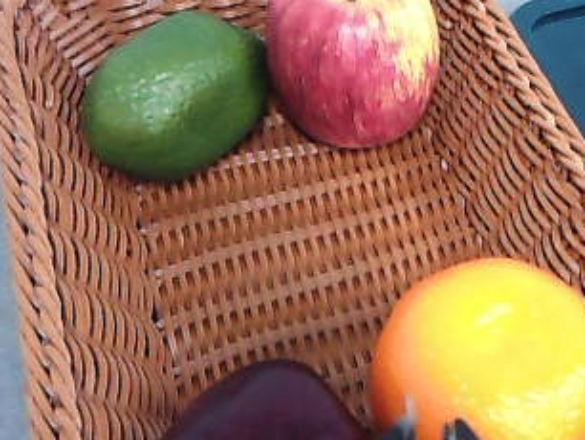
Operator: quick q: the point at (530, 439) farther from cam than the point at (18, 243)? Answer yes or no.
Robot: No.
Operator: the point at (419, 198) further than 0.9 m from cam
Answer yes or no.
Robot: No.
Operator: I'm checking: the point at (43, 201) further than 0.1 m from the camera? Answer yes or no.
Robot: Yes.
Operator: How far is the point at (324, 20) from where the picture was taken in m? Reply in plain English.
Robot: Approximately 0.331 m.
Operator: Length of the straight line joining the point at (18, 243) and the point at (419, 198) in m? Reply in plain English.
Robot: The distance is about 0.154 m.
